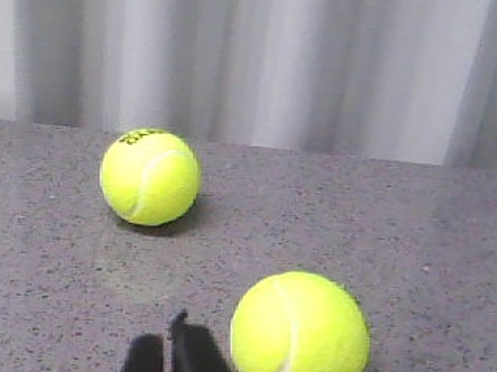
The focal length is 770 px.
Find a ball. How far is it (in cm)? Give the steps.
Location: (299, 340)
Opposite edges: (231, 340), (370, 340)
Apparent span = 370 − 231 = 139 px
True span ≈ 6.6 cm
Distance from the camera = focal length × true span / apparent span = 770 × 6.6 / 139 = 36.6 cm
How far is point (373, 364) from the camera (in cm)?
41.8
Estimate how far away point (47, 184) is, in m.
0.57
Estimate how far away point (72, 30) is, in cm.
68.4
